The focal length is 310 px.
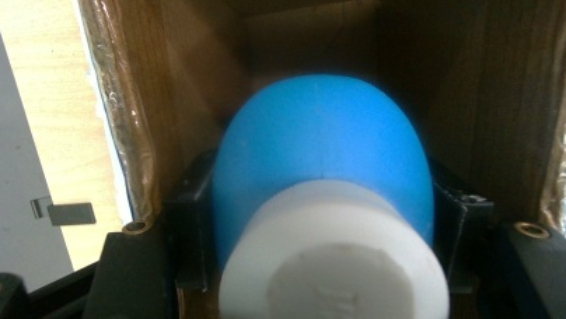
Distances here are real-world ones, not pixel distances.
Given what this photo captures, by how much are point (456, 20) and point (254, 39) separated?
5.71 inches

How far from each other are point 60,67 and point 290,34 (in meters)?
0.194

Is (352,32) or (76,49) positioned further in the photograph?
(76,49)

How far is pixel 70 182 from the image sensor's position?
11.04 inches

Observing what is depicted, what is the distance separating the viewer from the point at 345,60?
0.223m

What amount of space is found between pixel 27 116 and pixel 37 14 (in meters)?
0.088

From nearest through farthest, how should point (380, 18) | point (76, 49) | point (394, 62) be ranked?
point (394, 62)
point (380, 18)
point (76, 49)

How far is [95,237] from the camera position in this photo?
0.294 m

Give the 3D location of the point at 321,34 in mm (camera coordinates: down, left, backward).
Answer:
(-91, -28, -220)

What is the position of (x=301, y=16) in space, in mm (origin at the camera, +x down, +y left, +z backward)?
(-103, -14, -218)

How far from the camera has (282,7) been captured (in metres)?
0.208

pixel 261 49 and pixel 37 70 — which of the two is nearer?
pixel 261 49

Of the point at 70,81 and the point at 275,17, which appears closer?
the point at 275,17

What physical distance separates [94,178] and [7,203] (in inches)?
42.65

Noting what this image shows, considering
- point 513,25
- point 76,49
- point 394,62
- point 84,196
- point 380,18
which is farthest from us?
point 84,196

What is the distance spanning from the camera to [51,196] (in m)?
0.287

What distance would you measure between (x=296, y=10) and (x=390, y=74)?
0.082 metres

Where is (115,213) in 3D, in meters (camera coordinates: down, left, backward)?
(0.051, 0.158, -0.285)

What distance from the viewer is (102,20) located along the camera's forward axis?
6.7 cm

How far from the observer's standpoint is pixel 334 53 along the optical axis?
223 millimetres

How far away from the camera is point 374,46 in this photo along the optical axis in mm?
217

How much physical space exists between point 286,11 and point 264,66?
41 millimetres

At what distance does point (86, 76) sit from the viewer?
252 mm
